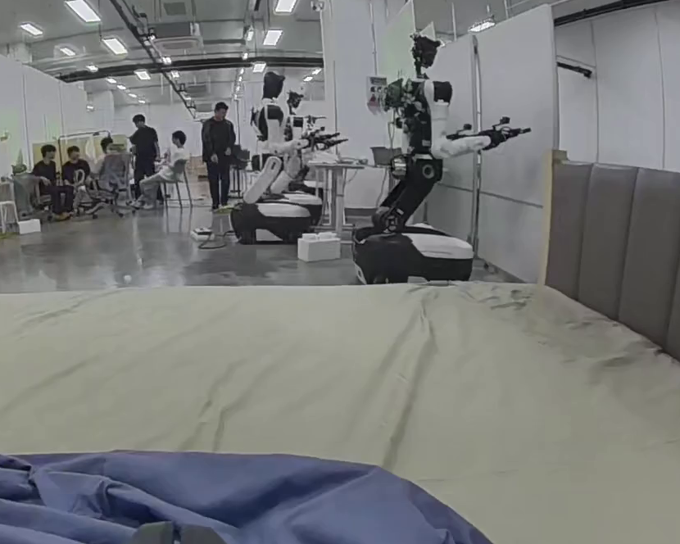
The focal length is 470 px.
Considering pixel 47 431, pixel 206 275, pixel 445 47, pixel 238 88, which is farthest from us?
pixel 238 88

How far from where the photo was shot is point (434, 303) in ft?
3.532

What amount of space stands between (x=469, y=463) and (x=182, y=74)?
826.5 centimetres

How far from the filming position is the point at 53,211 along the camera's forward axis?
6071mm

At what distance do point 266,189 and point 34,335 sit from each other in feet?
11.845

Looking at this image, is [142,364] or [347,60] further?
[347,60]

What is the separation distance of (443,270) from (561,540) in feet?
7.892

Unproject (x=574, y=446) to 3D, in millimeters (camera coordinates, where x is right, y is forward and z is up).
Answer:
(306, 523, -194)

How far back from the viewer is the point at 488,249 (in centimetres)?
356.3

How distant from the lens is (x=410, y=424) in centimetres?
55.2

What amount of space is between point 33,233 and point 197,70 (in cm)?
408.5

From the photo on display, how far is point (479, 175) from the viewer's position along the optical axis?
3.623 meters

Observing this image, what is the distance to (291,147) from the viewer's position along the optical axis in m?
4.005

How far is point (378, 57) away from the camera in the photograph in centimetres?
607.5

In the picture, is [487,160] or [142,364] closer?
[142,364]

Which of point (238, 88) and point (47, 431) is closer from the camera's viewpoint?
point (47, 431)

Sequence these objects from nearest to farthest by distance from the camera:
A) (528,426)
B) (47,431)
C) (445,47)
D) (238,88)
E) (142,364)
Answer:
(47,431) < (528,426) < (142,364) < (445,47) < (238,88)

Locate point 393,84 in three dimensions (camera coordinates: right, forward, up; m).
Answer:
(0.377, 2.738, 1.114)

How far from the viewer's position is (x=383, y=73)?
611.9 cm

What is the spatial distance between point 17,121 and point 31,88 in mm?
643

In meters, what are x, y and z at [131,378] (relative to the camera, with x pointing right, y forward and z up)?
(-0.292, 0.600, -0.151)

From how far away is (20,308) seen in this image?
0.885 metres

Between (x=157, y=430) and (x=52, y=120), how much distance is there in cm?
817.9
